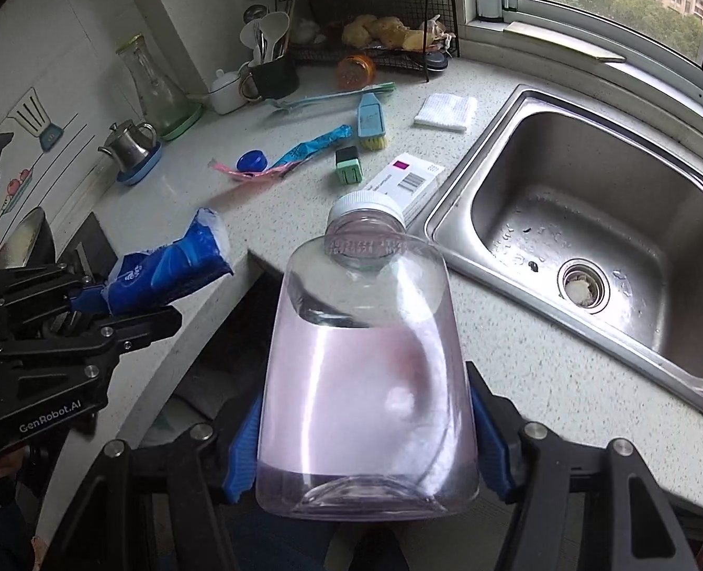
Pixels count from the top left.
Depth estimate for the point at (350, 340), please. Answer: ~9.7 cm
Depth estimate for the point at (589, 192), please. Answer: ~45.3 cm
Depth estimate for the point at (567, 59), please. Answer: ~36.5 cm
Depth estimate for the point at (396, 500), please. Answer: ~7.4 cm
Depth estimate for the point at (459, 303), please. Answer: ~27.1 cm
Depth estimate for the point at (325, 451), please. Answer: ~8.2 cm
